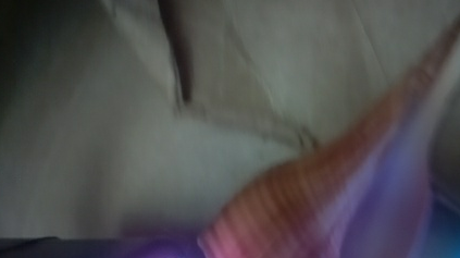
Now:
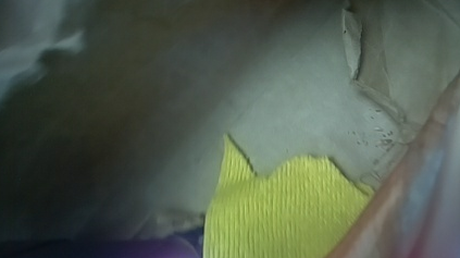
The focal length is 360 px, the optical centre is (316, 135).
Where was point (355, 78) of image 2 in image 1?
[184, 103]
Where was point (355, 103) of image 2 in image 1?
[215, 146]
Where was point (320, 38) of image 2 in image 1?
[104, 46]
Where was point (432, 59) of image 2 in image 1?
[326, 9]
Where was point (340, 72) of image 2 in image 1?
[166, 95]
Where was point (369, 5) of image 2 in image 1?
out of view
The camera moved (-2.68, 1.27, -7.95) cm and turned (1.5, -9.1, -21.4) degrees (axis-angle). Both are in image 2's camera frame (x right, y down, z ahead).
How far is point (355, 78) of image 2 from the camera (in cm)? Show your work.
Match in image 1: (184, 103)
Lens distortion: small
With the camera's turn undone = (184, 103) rotated by (-1.5, 9.1, 21.4) degrees = (263, 80)
Parallax in x = 263 - 355 = -92 px
Pixels from centre = 263 - 316 = -53 px
Depth = (focal length * move right - pixels from centre * move ahead) / parallax = (360 * (-2.68) - (-53) * (-7.95)) / (-92) = (-964.8 - 421.35) / (-92) = -1386.15 / (-92) = 15.1 cm
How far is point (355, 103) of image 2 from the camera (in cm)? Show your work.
Match in image 1: (215, 146)
Lens distortion: small
With the camera's turn undone = (215, 146) rotated by (-1.5, 9.1, 21.4) degrees = (274, 129)
Parallax in x = 274 - 355 = -81 px
Pixels from centre = 274 - 316 = -42 px
Depth = (focal length * move right - pixels from centre * move ahead) / parallax = (360 * (-2.68) - (-42) * (-7.95)) / (-81) = (-964.8 - 333.9) / (-81) = -1298.7 / (-81) = 16.0 cm
